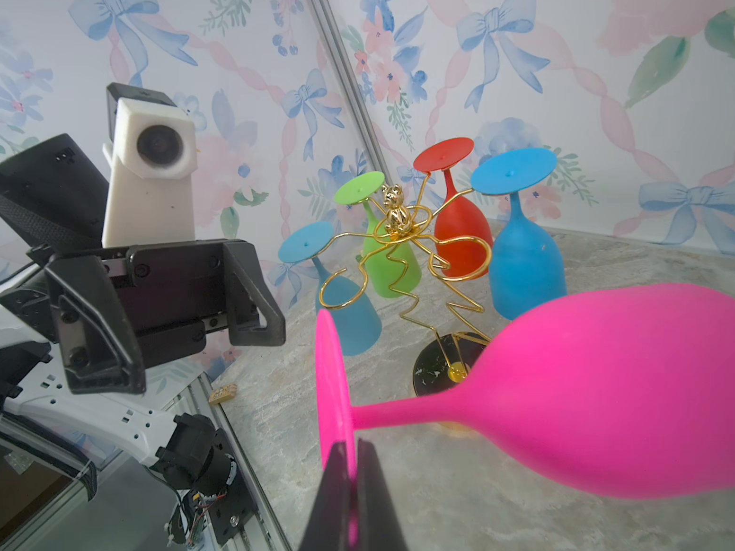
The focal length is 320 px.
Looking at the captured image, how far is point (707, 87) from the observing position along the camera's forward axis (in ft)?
1.431

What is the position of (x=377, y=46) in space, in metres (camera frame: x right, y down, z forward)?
(0.020, -0.495, 0.740)

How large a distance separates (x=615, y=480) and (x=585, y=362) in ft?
0.128

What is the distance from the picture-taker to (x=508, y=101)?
61.9cm

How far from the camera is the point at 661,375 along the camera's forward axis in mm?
115

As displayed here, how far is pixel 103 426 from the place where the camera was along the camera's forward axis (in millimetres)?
403

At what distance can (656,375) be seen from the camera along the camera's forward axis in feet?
0.378

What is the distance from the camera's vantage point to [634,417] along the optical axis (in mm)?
113

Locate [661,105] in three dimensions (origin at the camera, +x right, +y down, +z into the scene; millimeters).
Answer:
(415, -226, 476)

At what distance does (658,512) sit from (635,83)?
51.3cm

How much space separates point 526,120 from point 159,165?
2.126 ft

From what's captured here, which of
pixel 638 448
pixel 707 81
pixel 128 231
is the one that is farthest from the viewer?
pixel 707 81

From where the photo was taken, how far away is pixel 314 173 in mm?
863

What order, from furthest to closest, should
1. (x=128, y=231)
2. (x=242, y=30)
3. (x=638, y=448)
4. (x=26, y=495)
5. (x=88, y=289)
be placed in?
(x=26, y=495)
(x=242, y=30)
(x=128, y=231)
(x=88, y=289)
(x=638, y=448)

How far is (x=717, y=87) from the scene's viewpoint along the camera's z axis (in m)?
0.431

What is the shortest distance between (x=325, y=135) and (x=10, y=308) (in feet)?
2.452

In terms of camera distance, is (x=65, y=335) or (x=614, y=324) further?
(x=65, y=335)

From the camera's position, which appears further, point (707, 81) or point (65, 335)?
point (707, 81)

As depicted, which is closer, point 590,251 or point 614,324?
point 614,324

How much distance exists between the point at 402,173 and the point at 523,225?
64.7 cm

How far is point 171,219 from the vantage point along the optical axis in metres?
0.187

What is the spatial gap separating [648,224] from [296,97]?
30.35 inches

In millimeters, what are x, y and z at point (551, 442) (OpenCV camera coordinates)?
(66, 56, 117)
